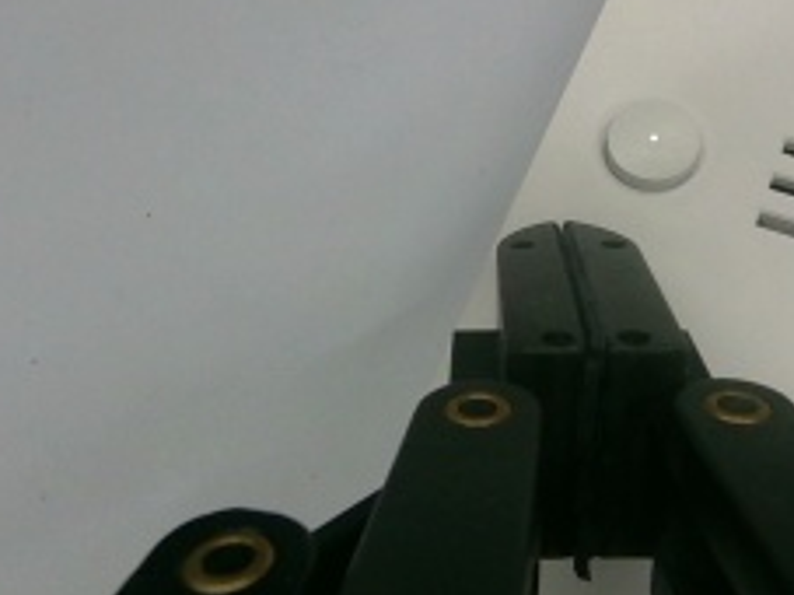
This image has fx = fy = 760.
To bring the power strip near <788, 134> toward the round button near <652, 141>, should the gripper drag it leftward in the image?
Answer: yes
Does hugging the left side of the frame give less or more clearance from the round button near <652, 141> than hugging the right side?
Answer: more
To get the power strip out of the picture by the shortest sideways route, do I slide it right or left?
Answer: right
